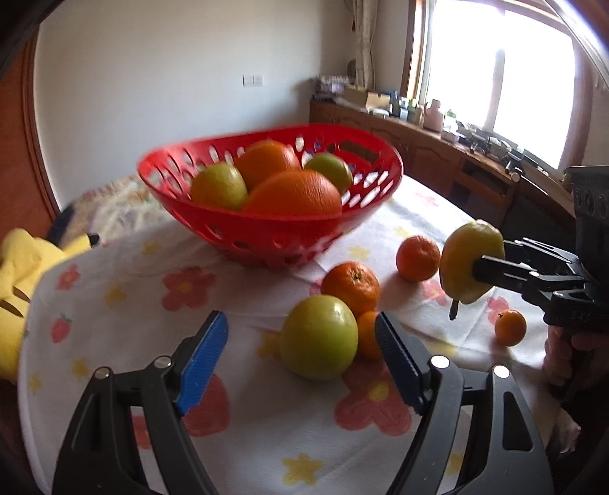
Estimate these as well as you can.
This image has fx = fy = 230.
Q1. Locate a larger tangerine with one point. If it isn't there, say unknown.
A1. (352,284)

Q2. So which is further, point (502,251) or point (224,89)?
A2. Point (224,89) is farther.

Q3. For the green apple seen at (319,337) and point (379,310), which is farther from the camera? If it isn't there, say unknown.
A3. Looks like point (379,310).

